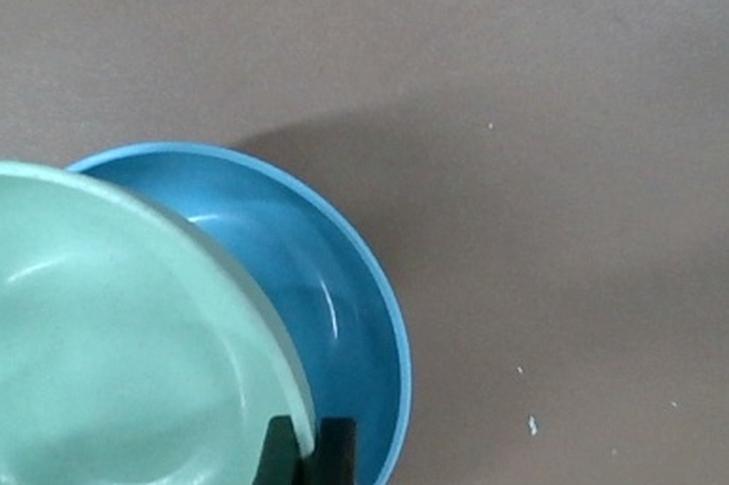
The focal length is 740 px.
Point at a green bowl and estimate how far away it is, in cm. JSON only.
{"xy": [4, 353], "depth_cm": 17.7}
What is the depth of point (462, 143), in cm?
24.1
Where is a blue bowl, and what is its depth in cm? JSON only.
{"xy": [303, 252], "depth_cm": 22.8}
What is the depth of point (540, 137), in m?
0.238
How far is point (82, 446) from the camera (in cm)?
18.3
